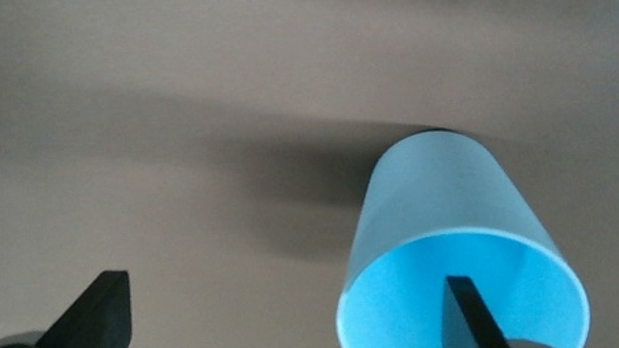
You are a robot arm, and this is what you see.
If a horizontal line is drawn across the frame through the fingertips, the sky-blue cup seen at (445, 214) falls above it.
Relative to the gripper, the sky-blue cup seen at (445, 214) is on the right.
